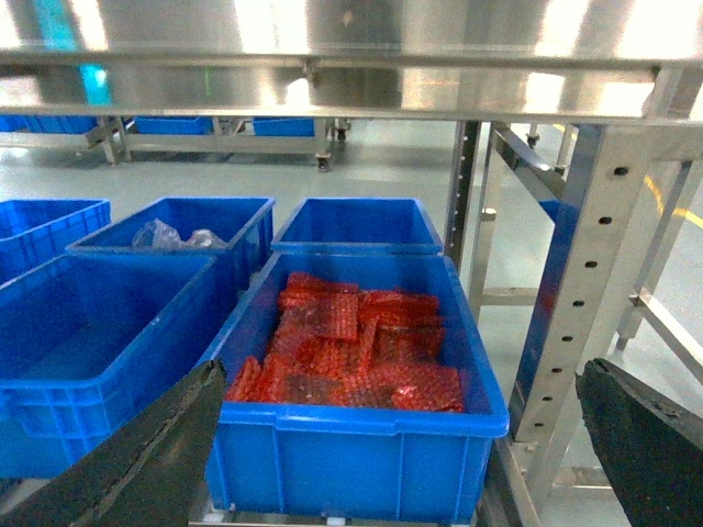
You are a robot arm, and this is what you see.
> How much does the wrist need to advance for the fingertips to be even with the perforated upright post at x=582, y=298? Answer in centimeters.
33.2 centimetres
> what's the side-to-side gap from the fingers to the perforated upright post at x=582, y=298
Answer in centimeters.
right by 23.2 centimetres
